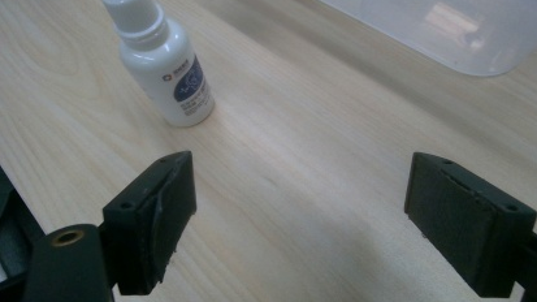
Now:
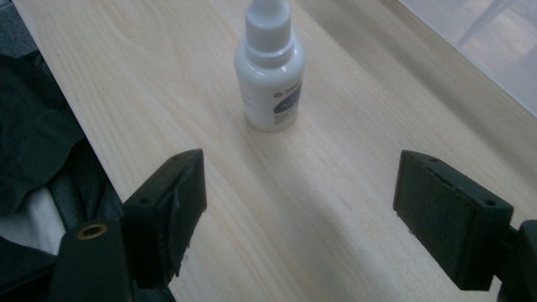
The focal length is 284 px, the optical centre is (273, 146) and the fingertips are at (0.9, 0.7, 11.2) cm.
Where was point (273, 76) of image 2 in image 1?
[158, 58]
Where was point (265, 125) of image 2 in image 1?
[180, 120]
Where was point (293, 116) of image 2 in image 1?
[204, 105]
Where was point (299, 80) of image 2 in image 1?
[187, 59]
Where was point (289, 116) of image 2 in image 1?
[198, 105]
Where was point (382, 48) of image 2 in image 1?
[291, 33]
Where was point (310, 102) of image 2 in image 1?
[226, 92]
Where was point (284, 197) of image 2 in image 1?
[218, 195]
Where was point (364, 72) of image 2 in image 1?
[276, 55]
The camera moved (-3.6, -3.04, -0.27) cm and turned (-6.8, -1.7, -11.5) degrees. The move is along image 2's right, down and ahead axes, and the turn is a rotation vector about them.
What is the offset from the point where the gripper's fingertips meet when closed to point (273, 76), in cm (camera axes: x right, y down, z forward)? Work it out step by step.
Same point in image 1: (158, 58)
Lens distortion: small
Corrected for the turn = (158, 58) rotated by (6.8, 1.7, 11.5) degrees = (186, -1)
Disparity in x = 186 - 273 = -87 px
Pixels from centre = 186 - 273 = -87 px
Depth = (focal length · move right - pixels from centre · move ahead) / disparity = (284 · (-3.6) - (-87) · (-0.27)) / (-87) = (-1022.4 - 23.49) / (-87) = -1045.89 / (-87) = 12.0 cm
Right of the camera = (x - centre x) · depth / focal length = (273 - 273) · 12.0 / 284 = 0.0 cm
Down from the camera = (y - centre y) · depth / focal length = (76 - 146) · 12.0 / 284 = -3.0 cm
Offset = (right, down, depth) - fingertips = (0.0, -3.0, 12.0) - (0.9, 0.7, 11.2) = (-0.9, -3.7, 0.8) cm
Would closing now pinch that exact spot? no
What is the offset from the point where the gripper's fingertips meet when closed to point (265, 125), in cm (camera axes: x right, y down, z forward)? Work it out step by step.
Same point in image 1: (180, 120)
Lens distortion: small
Corrected for the turn = (180, 120) rotated by (6.8, 1.7, 11.5) degrees = (198, 69)
Disparity in x = 198 - 265 = -67 px
Pixels from centre = 198 - 273 = -75 px
Depth = (focal length · move right - pixels from centre · move ahead) / disparity = (284 · (-3.6) - (-75) · (-0.27)) / (-67) = (-1022.4 - 20.25) / (-67) = -1042.65 / (-67) = 15.6 cm
Right of the camera = (x - centre x) · depth / focal length = (265 - 273) · 15.6 / 284 = -0.4 cm
Down from the camera = (y - centre y) · depth / focal length = (125 - 146) · 15.6 / 284 = -1.2 cm
Offset = (right, down, depth) - fingertips = (-0.4, -1.2, 15.6) - (0.9, 0.7, 11.2) = (-1.3, -1.9, 4.4) cm
Would closing now pinch that exact spot? no
